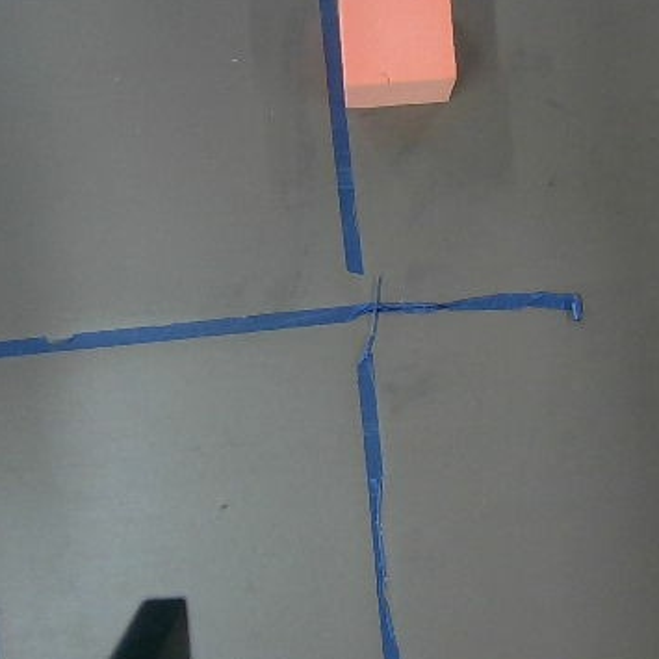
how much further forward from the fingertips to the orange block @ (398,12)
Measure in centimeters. 32.5
